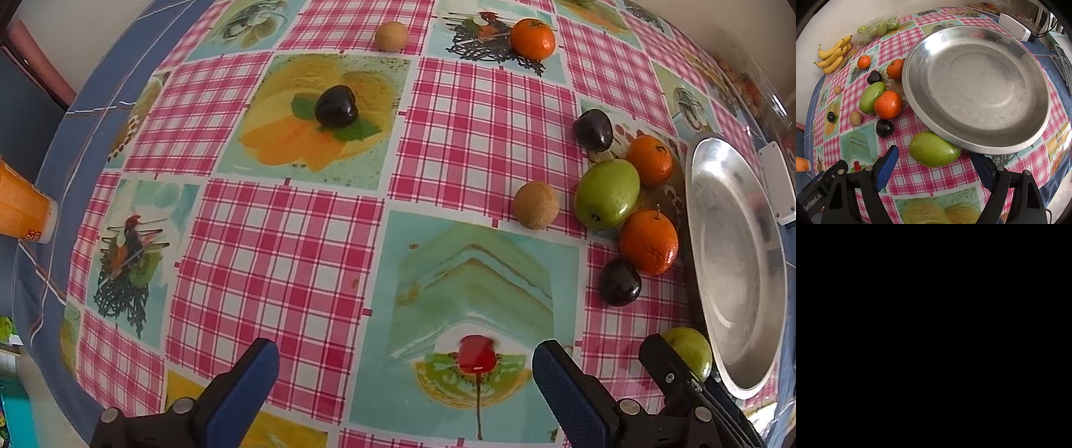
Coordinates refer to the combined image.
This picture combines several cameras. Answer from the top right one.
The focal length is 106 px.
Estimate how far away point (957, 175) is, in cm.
11.1
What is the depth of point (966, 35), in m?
0.157
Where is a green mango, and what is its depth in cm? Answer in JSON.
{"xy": [934, 150], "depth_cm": 9.4}
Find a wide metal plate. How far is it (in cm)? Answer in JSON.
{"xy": [977, 82], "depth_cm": 14.1}
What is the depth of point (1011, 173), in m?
0.061
